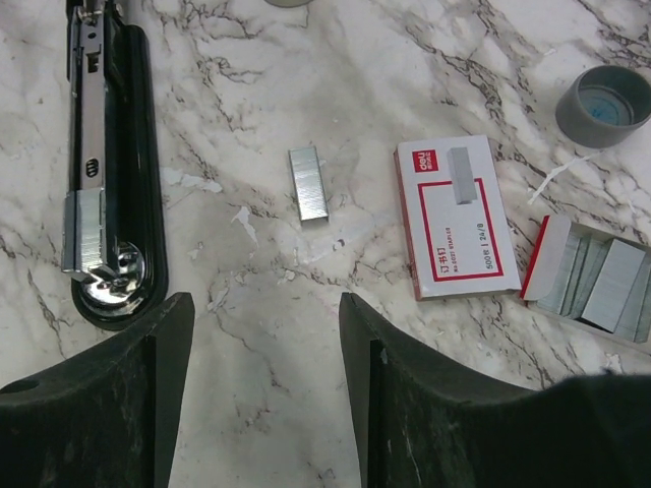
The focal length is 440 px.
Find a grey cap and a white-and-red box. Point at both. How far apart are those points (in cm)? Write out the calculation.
Grey cap: pixel (605, 107), depth ~ 19.2 cm
White-and-red box: pixel (459, 239), depth ~ 17.7 cm
Gap in the image plane ~ 9.2 cm
Depth gap = 19.2 - 17.7 = 1.5 cm
Distance = sqrt(gap in the image plane**2 + depth gap**2) = sqrt(9.2**2 + 1.5**2) = 9.3 cm
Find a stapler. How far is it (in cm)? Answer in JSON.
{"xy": [114, 253], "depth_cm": 17.2}
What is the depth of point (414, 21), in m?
0.223
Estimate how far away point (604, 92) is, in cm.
19.2
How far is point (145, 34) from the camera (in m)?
0.237
